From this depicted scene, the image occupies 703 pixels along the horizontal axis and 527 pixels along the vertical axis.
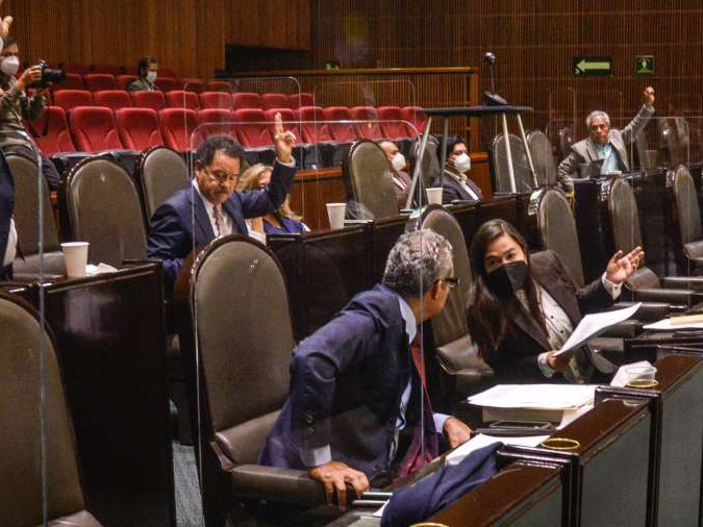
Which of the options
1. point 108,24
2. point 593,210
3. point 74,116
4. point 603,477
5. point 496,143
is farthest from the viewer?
point 108,24

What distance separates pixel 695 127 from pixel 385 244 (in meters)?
6.42

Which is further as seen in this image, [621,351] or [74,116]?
[74,116]

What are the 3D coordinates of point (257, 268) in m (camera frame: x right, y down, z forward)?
(-0.19, 0.01, 2.13)

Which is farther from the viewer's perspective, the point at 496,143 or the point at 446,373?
the point at 496,143

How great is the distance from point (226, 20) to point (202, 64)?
27.1 inches

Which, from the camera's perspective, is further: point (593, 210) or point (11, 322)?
point (593, 210)

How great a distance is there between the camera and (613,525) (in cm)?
151

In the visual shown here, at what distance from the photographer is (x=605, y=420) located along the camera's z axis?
1.53m

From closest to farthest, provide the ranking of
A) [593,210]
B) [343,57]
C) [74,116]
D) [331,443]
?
[331,443] < [593,210] < [74,116] < [343,57]

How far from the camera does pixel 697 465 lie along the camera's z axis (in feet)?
6.69

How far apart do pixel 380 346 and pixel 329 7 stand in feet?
36.5

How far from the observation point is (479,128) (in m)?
7.41

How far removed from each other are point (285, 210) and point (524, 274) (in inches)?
34.1

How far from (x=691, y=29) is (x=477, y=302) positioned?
9.57 meters

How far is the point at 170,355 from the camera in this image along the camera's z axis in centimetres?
302

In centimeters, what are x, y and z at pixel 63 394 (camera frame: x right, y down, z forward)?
(-43, 20, 160)

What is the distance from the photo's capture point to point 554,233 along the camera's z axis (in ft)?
12.1

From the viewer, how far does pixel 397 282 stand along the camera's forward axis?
2112mm

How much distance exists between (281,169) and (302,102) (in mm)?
6063

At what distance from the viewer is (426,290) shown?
214cm

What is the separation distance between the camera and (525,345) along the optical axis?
9.29ft

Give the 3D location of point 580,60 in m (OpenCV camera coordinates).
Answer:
(2.60, -2.30, 11.73)
